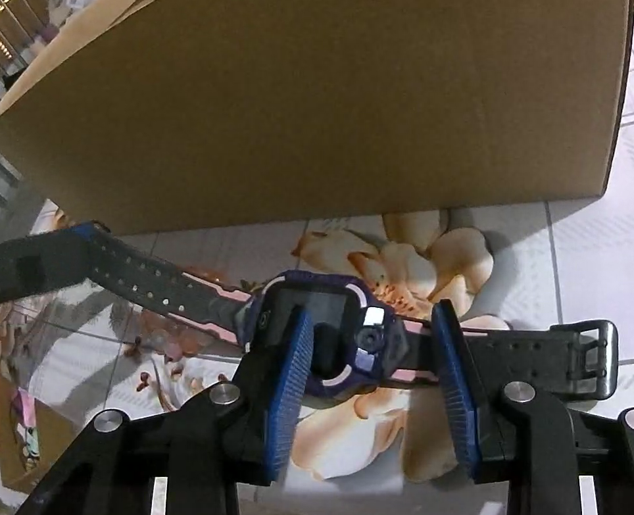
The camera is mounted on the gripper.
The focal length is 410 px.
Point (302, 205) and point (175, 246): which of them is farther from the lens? Point (175, 246)
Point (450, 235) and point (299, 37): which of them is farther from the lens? Point (450, 235)
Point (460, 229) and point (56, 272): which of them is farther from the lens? Point (460, 229)
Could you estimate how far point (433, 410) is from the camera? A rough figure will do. 11 centimeters
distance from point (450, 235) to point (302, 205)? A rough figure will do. 6 centimeters
